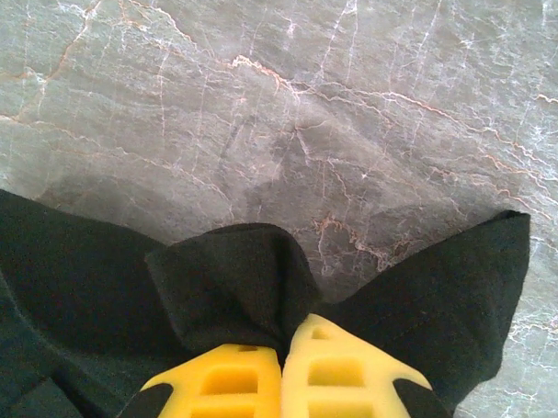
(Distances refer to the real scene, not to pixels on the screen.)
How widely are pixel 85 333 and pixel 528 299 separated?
0.18 metres

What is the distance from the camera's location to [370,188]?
0.519 ft

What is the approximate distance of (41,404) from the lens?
173mm

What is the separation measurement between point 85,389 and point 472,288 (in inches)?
7.06

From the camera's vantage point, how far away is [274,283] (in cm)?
9.3

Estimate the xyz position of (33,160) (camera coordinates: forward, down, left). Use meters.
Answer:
(0.166, -0.023, 0.114)

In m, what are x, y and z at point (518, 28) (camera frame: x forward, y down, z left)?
(0.144, -0.073, -0.096)

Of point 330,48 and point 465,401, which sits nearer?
point 330,48

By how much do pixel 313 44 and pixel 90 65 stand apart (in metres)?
0.10

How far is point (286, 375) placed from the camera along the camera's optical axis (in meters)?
0.07

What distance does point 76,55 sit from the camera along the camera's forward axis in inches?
6.20

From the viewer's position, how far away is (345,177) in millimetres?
158

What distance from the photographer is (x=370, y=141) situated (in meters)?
0.15

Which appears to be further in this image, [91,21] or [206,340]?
[91,21]

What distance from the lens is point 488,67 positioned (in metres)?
0.15

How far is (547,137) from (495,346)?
0.09 m

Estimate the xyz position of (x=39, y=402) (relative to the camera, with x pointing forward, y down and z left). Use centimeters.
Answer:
(17.3, 9.3, 11.5)

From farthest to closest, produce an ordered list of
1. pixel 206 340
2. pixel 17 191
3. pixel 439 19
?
pixel 17 191 > pixel 439 19 > pixel 206 340

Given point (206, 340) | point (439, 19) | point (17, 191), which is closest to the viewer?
point (206, 340)

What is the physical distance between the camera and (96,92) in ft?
0.52

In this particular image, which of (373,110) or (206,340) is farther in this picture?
(373,110)

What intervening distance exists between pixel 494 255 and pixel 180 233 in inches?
5.30
